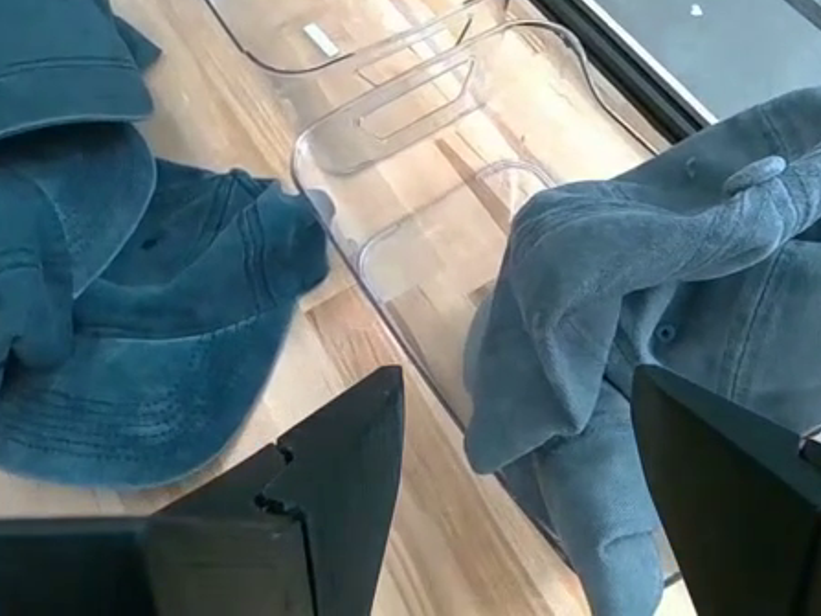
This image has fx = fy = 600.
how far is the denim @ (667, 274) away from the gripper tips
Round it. 7 centimeters.
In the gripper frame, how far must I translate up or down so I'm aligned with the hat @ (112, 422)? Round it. Down by 11 centimeters.
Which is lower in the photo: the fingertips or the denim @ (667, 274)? The fingertips.
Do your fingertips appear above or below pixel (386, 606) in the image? Above.
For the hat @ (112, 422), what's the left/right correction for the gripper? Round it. Left by 19 centimeters.
